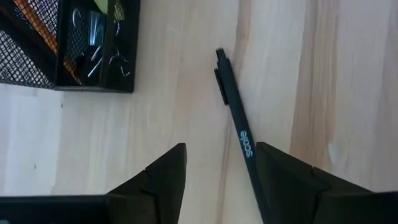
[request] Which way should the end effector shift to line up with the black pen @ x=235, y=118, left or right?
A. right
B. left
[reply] A.
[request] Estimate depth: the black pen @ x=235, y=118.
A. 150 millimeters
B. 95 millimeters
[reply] A.
